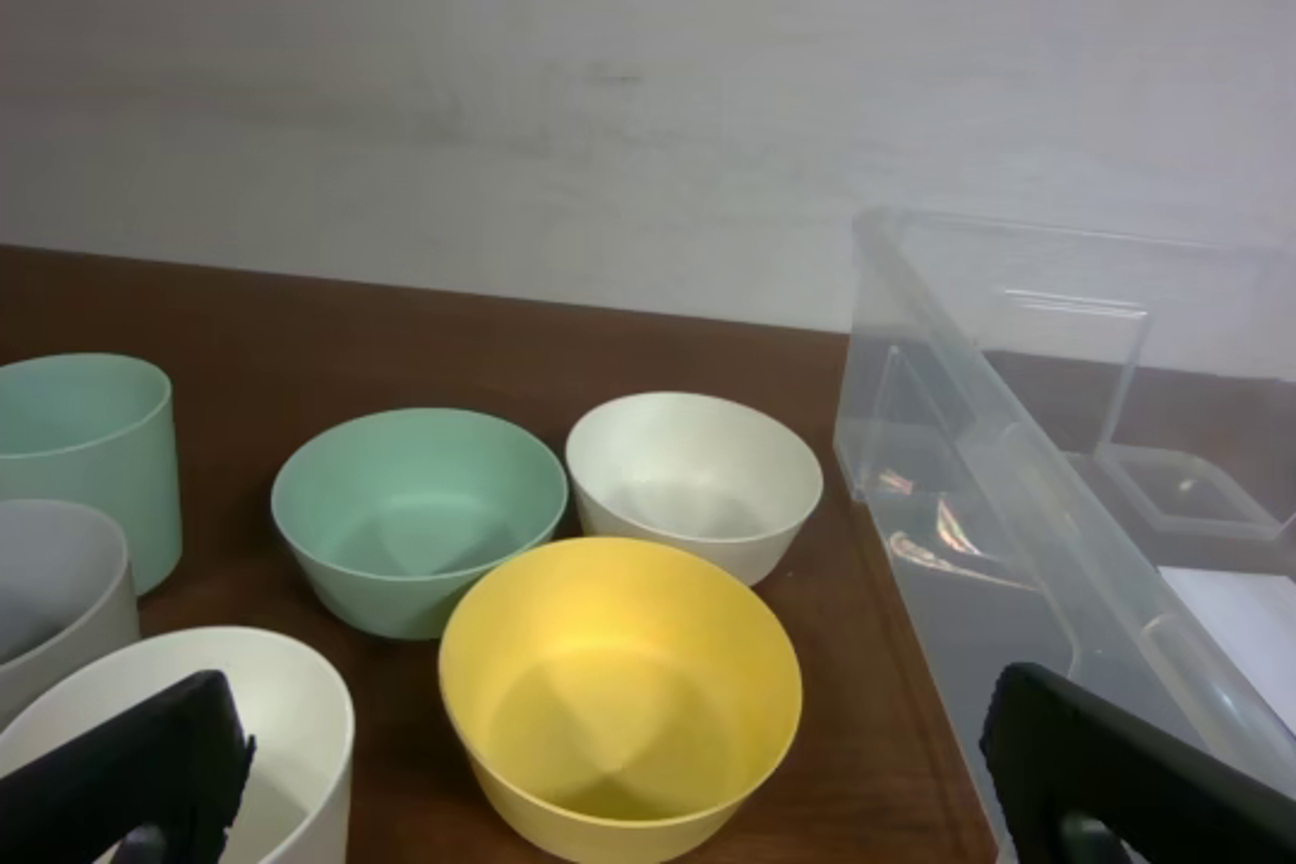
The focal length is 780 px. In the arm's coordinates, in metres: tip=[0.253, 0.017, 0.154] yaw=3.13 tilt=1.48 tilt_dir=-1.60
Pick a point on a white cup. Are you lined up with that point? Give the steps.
White cup: at (289, 685)
Spot straight below the gripper: below the picture
Offset right in the picture ≈ -0.078 m
Offset up in the picture ≈ 0.076 m
Picture right, in the arm's axes = (cos(yaw), sin(yaw)) = (cos(3.13), sin(3.13)) = (-1.000, 0.012)
Picture up, in the arm's axes = (-sin(yaw), cos(yaw)) = (-0.012, -1.000)
Move = offset right × picture right + offset up × picture up = -0.078 × (-1.000, 0.012) + 0.076 × (-0.012, -1.000) = (0.077, -0.077) m
New position = tip + move = (0.253, 0.017) + (0.077, -0.077) = (0.330, -0.060) m
Length of the move = √(0.077² + (-0.077)²) = 0.109 m
Lined up (within 0.02 m)? 0.109 ≥ 0.02, so no
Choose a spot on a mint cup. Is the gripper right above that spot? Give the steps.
Mint cup: at (54, 428)
Spot straight below the gripper: below the picture
Offset right in the picture ≈ -0.221 m
Offset up in the picture ≈ 0.205 m
Picture right, in the arm's axes = (cos(yaw), sin(yaw)) = (cos(3.13), sin(3.13)) = (-1.000, 0.012)
Picture up, in the arm's axes = (-sin(yaw), cos(yaw)) = (-0.012, -1.000)
Move = offset right × picture right + offset up × picture up = -0.221 × (-1.000, 0.012) + 0.205 × (-0.012, -1.000) = (0.219, -0.208) m
New position = tip + move = (0.253, 0.017) + (0.219, -0.208) = (0.472, -0.191) m
Length of the move = √(0.219² + (-0.208)²) = 0.302 m
Lined up (within 0.02 m)? 0.302 ≥ 0.02, so no
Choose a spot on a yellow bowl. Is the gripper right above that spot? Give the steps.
Yellow bowl: at (618, 663)
Spot straight below the gripper: below the picture
Offset right in the picture ≈ 0.014 m
Offset up in the picture ≈ 0.149 m
Picture right, in the arm's axes = (cos(yaw), sin(yaw)) = (cos(3.13), sin(3.13)) = (-1.000, 0.012)
Picture up, in the arm's axes = (-sin(yaw), cos(yaw)) = (-0.012, -1.000)
Move = offset right × picture right + offset up × picture up = 0.014 × (-1.000, 0.012) + 0.149 × (-0.012, -1.000) = (-0.016, -0.149) m
New position = tip + move = (0.253, 0.017) + (-0.016, -0.149) = (0.237, -0.132) m
Length of the move = √((-0.016)² + (-0.149)²) = 0.150 m
Lined up (within 0.02 m)? 0.150 ≥ 0.02, so no
